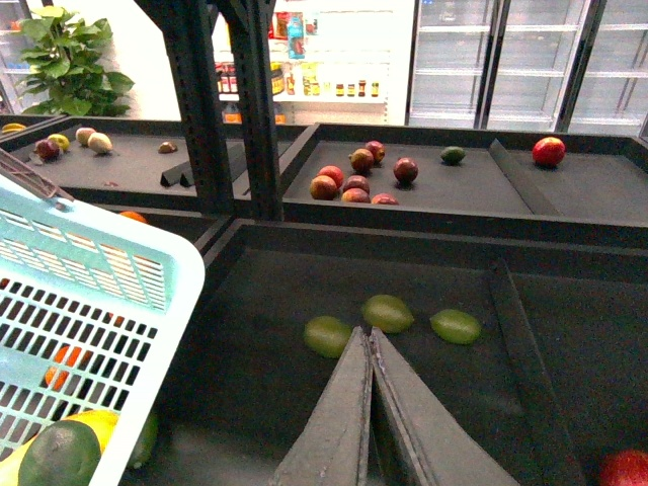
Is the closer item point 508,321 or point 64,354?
point 64,354

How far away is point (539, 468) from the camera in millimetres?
497

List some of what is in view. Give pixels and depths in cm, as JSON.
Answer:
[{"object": "basket", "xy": [100, 274], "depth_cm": 39.4}]

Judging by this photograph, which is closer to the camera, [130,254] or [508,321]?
[130,254]

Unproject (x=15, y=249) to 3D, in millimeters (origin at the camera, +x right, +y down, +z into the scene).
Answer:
(-301, 2, 389)

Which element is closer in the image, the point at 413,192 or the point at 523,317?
the point at 523,317

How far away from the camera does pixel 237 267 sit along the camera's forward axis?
87.1 centimetres

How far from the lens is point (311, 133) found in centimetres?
144.9

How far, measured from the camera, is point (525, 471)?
19.45 inches

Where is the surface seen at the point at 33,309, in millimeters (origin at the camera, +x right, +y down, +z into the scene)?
(-333, 70, 457)

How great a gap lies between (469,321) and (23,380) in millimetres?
622

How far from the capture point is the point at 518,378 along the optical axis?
61.2cm

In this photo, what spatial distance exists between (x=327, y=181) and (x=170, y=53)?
47.7 cm

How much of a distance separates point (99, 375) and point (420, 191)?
3.046ft

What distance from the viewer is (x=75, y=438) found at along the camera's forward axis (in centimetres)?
34.1

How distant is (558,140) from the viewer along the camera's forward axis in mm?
1240

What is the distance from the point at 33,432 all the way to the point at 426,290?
64.5 centimetres

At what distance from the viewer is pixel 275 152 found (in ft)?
2.90
